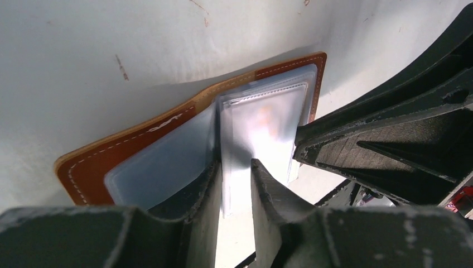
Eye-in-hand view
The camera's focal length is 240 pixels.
Q1. how far is the hand from the wallet at [82, 167] at the finger tips
[cm]
A1. 8.1

